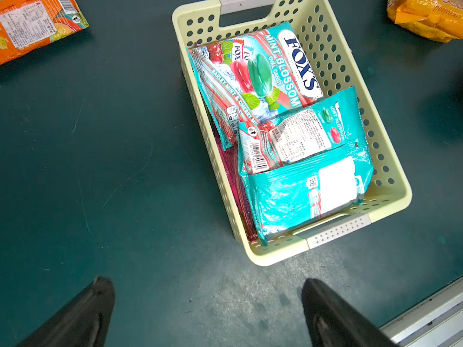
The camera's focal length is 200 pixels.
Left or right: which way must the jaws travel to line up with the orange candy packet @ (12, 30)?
Left
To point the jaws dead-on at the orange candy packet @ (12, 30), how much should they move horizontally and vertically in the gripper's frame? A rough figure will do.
Left 27 cm; up 13 cm
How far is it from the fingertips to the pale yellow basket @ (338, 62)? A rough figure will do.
Around 31 cm
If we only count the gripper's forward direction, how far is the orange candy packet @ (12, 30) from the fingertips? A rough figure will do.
Around 27 cm
